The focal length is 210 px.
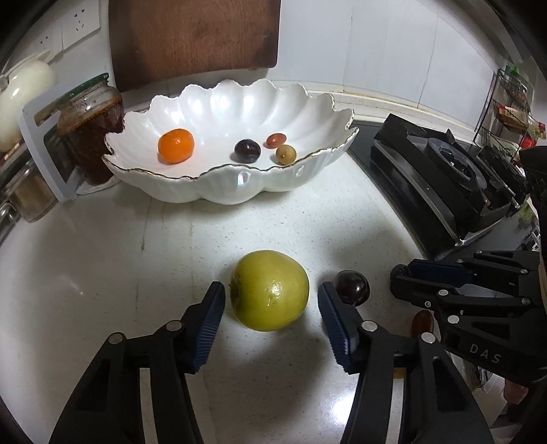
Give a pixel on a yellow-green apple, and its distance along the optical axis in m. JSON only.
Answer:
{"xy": [269, 295], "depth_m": 0.101}

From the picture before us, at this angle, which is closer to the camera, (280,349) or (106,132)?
(280,349)

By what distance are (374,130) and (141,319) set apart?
436 millimetres

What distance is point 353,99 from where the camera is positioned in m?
0.35

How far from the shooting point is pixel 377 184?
0.744 ft

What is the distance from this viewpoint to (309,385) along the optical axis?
0.10 metres

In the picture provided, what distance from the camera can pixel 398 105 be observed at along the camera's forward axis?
370 mm

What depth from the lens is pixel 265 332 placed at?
0.13m

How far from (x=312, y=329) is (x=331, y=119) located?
0.24m

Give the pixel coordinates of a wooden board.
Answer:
(195, 38)

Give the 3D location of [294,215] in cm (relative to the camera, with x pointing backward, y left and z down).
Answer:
(-19.1, -2.2, -1.4)

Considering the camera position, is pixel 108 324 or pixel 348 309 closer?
pixel 348 309

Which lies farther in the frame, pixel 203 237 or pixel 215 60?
pixel 215 60

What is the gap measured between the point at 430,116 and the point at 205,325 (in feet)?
2.23

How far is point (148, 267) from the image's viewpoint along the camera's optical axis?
0.15 metres

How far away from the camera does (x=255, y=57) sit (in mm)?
244

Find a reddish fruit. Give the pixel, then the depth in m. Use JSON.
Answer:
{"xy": [276, 140], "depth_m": 0.239}

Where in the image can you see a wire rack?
(513, 102)

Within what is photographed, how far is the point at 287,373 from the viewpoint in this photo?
111 millimetres

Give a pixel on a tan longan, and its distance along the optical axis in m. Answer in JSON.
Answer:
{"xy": [285, 154], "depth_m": 0.211}

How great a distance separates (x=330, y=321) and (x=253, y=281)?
43 millimetres

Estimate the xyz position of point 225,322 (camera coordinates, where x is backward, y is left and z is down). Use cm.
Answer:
(-13.1, 3.0, 6.2)

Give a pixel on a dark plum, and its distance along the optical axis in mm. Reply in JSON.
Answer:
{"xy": [247, 150], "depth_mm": 210}
